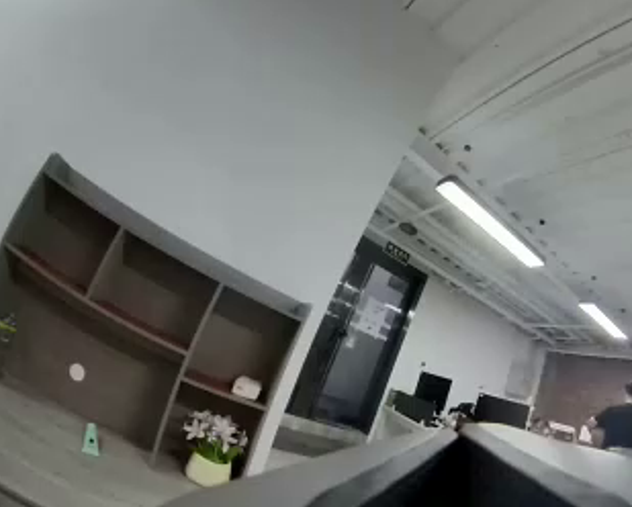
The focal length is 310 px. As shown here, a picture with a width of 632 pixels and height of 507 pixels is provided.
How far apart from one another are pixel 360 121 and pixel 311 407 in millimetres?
3393

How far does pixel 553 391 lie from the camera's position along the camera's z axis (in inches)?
156.07

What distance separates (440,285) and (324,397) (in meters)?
2.222

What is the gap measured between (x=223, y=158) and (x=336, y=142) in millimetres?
410

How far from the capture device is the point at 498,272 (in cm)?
317.3

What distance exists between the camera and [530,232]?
93.87 inches

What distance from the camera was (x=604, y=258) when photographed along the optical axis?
6.574 ft

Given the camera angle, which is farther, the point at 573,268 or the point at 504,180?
the point at 573,268

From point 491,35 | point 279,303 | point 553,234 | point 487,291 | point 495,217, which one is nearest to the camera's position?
point 279,303

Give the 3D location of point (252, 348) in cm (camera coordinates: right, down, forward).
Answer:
(-21.2, 29.7, 101.0)

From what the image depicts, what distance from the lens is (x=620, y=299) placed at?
2323mm

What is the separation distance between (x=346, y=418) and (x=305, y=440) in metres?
0.598

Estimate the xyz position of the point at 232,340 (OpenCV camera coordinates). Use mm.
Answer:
(-271, 265, 998)

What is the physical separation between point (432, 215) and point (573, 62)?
2.017m

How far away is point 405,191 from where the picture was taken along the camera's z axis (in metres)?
2.955

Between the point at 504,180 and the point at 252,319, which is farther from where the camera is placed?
the point at 504,180

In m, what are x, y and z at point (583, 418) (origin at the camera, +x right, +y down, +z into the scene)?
(4.056, 2.729, 3.219)

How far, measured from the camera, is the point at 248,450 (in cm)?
83.9

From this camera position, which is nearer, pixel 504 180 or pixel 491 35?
pixel 491 35

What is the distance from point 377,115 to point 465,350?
3.990 metres

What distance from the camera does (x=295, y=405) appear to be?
11.740 feet

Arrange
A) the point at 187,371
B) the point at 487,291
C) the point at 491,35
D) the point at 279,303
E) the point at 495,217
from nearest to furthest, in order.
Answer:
the point at 187,371
the point at 279,303
the point at 491,35
the point at 495,217
the point at 487,291

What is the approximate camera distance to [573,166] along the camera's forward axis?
4.998ft
